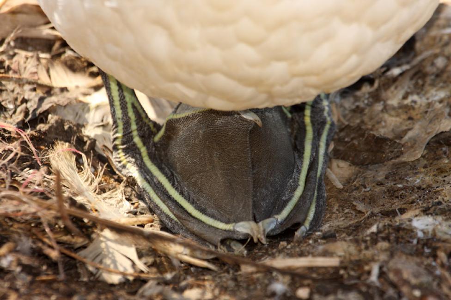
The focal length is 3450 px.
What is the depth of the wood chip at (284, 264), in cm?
172.5
